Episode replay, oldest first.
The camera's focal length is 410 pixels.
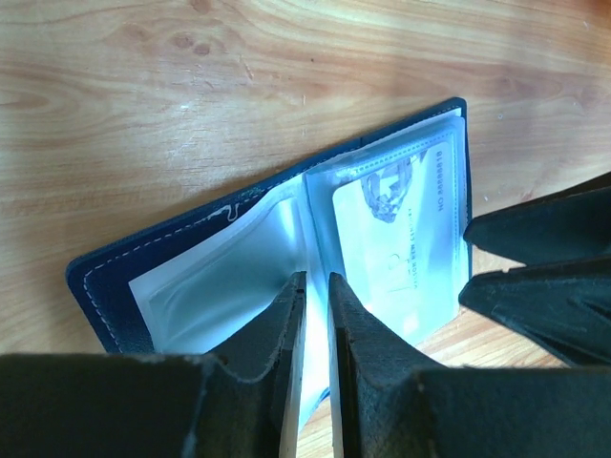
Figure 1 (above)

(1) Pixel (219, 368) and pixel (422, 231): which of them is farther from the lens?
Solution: Pixel (422, 231) is the more distant one.
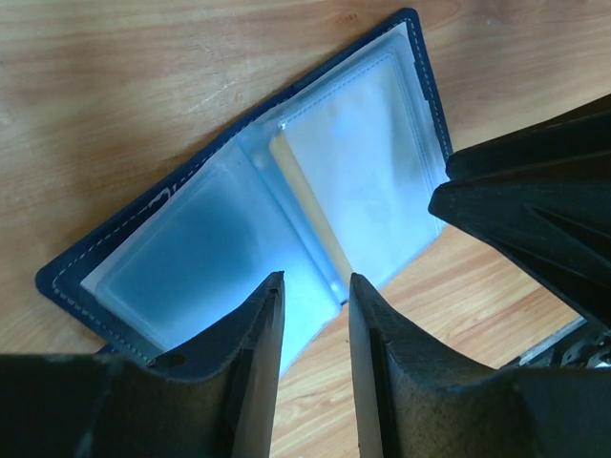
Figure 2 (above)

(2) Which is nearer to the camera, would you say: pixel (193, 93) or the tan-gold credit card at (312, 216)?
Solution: That's pixel (193, 93).
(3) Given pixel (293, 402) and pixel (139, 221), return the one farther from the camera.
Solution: That's pixel (293, 402).
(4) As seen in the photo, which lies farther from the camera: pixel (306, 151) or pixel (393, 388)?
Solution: My answer is pixel (306, 151).
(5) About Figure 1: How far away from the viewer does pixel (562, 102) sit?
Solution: The camera is 0.216m from pixel (562, 102).
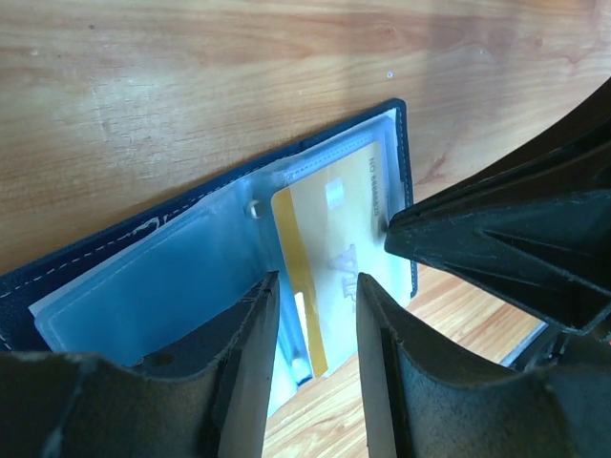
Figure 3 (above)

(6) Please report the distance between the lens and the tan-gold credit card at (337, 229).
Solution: I'd say 0.155m.
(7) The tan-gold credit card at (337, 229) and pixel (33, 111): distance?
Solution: Roughly 0.099m.
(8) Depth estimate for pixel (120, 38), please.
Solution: Looks like 0.102m.
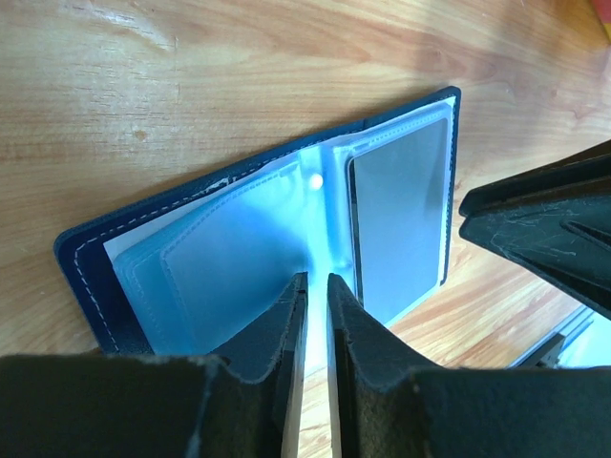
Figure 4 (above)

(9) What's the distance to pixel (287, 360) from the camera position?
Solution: Close to 0.076m.
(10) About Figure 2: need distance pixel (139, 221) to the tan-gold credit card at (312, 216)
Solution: Approximately 0.061m.
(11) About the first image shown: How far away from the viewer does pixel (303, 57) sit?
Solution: Maybe 0.128m.
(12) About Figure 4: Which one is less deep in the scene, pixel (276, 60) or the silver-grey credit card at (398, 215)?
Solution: Looks like pixel (276, 60).
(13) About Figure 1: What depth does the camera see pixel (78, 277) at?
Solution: The camera is 0.109m from pixel (78, 277).
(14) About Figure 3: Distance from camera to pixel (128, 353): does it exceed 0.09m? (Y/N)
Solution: Y.
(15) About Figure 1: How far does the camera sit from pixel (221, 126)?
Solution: Estimated at 0.122m.
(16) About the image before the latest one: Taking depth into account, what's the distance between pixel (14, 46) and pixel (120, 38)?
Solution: About 0.022m.
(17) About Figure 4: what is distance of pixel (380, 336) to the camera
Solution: Roughly 0.089m.
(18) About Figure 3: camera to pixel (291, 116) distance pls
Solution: It's 0.140m away.
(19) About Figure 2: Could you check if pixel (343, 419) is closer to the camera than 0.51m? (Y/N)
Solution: Y.
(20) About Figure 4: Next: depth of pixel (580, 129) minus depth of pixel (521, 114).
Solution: That's about 0.074m.
